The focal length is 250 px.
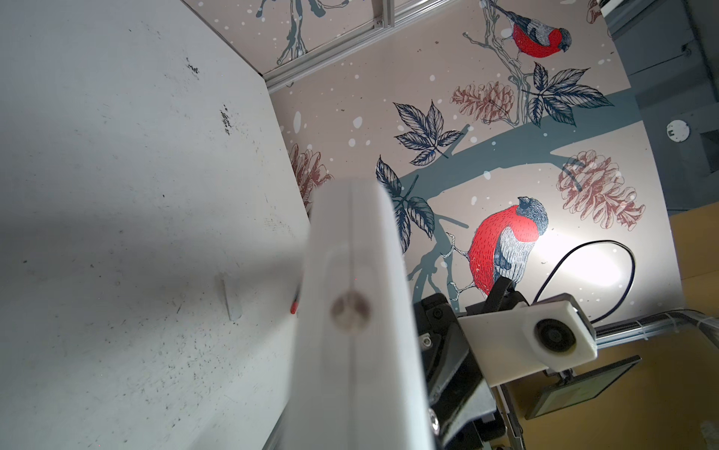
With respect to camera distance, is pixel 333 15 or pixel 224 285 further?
pixel 333 15

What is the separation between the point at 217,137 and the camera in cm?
46.1

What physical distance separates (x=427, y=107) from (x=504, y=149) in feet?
0.816

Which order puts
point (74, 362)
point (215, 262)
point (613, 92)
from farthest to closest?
point (613, 92)
point (215, 262)
point (74, 362)

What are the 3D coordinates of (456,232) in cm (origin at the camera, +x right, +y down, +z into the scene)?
(29.7, 3.7, 76.2)

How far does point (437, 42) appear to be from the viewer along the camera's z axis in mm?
752

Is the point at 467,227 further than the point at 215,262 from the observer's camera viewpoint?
Yes

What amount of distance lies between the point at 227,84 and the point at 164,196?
35.2 centimetres

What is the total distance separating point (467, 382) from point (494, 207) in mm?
667

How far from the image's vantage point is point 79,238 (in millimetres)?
219

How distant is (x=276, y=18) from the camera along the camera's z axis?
0.647 metres

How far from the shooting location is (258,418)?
0.348 meters

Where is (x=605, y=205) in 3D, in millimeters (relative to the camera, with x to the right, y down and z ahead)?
(673, -36, 686)

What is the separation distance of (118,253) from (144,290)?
0.042 meters

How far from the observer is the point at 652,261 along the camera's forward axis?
67.6 cm

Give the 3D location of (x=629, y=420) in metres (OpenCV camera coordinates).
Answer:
(0.809, 0.560, 0.753)

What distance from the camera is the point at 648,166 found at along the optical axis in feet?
2.176

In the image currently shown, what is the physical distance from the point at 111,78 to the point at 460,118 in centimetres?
75.1

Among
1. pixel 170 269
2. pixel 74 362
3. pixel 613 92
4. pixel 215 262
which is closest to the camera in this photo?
pixel 74 362

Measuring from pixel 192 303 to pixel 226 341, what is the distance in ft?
0.225

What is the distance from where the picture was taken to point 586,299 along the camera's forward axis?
710 mm

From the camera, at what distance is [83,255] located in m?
0.218

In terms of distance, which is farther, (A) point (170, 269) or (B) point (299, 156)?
(B) point (299, 156)
